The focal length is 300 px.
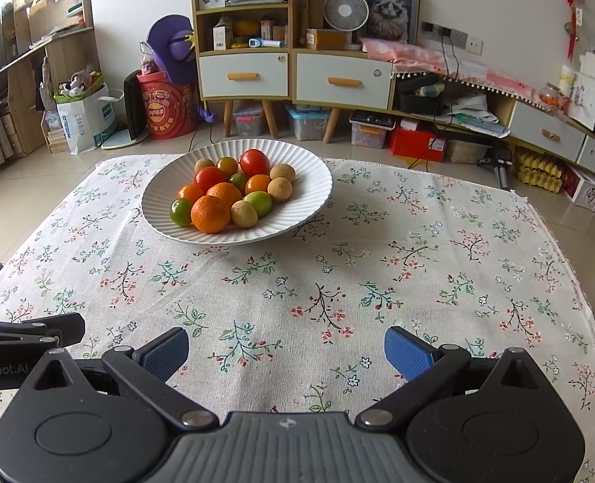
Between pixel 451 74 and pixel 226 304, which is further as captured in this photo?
pixel 451 74

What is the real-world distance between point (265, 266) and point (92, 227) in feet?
0.79

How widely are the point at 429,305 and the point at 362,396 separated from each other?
10.5cm

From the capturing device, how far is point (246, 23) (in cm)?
99.7

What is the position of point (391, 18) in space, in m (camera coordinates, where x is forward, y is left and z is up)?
(0.989, -0.404, 0.951)

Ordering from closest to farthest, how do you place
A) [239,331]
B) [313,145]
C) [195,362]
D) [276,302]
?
[195,362], [239,331], [276,302], [313,145]

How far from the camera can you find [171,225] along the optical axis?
274 mm

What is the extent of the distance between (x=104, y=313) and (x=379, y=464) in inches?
10.73

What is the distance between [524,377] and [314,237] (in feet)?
0.84

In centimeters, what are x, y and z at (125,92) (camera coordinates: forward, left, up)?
(107.4, 75.0, 67.3)

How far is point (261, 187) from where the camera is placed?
325 millimetres

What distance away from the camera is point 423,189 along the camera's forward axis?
15.31 inches

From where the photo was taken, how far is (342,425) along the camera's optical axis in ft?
0.17

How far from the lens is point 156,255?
11.36 inches

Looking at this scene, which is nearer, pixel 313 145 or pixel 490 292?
pixel 490 292

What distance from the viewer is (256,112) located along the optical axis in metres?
1.19

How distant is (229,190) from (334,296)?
0.15 metres

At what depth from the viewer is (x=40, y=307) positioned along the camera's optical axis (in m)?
0.23

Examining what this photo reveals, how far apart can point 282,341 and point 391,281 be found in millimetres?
116

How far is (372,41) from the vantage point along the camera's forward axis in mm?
968

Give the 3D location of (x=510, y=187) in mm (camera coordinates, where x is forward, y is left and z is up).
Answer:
(1052, -909, 242)

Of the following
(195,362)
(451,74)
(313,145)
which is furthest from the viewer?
(313,145)
